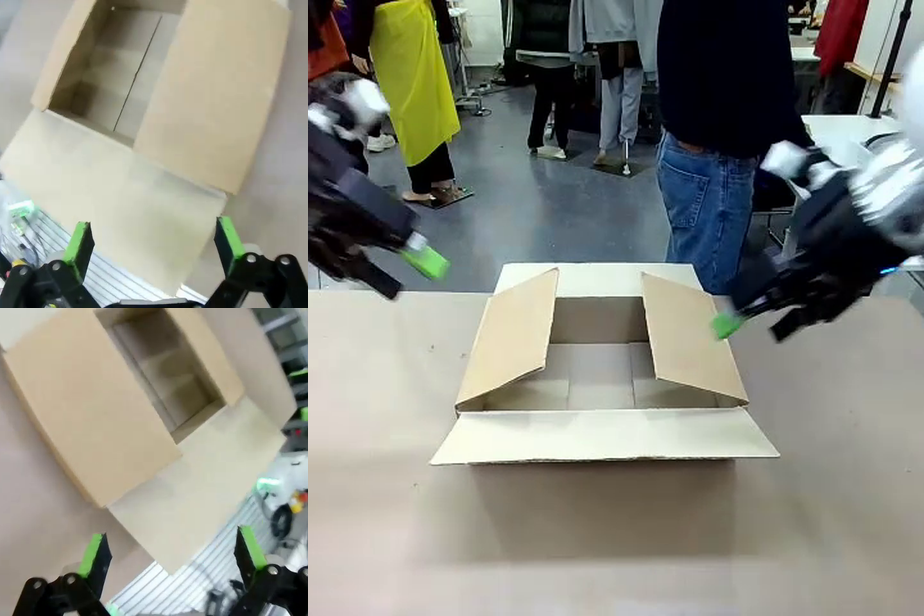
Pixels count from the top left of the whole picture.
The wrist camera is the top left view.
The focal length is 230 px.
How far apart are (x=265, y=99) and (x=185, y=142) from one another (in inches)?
3.95

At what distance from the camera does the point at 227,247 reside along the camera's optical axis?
0.363ft

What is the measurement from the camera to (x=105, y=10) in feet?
1.32

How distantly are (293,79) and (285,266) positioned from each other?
0.32 metres

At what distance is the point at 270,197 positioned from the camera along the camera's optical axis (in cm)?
32.0

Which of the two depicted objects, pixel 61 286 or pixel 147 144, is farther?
pixel 147 144

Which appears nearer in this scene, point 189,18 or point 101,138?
point 189,18

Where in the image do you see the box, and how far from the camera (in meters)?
(213, 96), 0.232 meters

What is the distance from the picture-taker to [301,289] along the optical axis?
0.221 ft

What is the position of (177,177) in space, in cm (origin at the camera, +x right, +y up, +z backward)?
(2.8, -2.8, -26.8)

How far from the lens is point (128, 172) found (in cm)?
28.3

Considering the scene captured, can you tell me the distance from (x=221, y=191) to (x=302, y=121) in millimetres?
185

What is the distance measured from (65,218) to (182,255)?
155 millimetres

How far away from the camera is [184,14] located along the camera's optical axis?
22.6 centimetres

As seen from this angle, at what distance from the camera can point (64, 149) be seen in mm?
319

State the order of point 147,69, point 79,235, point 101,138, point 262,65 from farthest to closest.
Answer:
1. point 147,69
2. point 101,138
3. point 262,65
4. point 79,235

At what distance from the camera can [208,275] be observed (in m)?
0.35

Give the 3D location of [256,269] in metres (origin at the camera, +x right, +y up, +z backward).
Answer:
(0.045, -0.051, -0.087)
